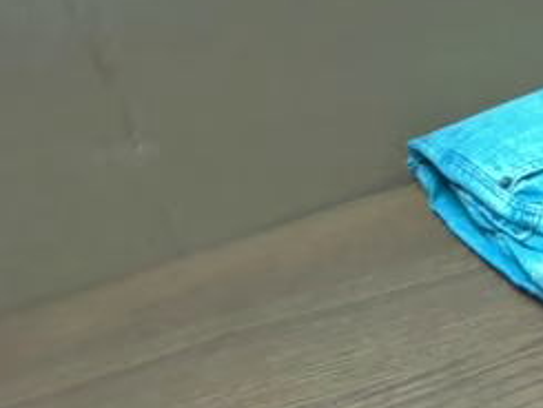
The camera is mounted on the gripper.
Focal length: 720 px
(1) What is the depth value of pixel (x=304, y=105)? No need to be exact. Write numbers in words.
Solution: sixty centimetres
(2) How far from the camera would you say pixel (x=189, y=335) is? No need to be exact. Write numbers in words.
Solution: fifty-three centimetres
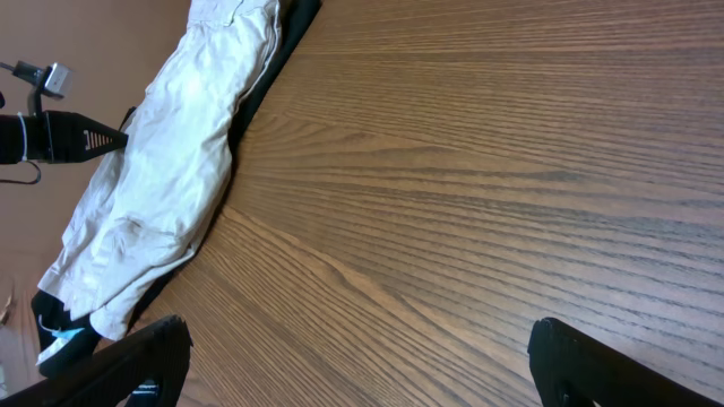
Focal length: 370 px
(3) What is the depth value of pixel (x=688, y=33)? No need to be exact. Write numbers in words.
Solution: twenty-three centimetres
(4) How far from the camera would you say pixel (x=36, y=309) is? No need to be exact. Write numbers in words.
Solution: fifty-four centimetres
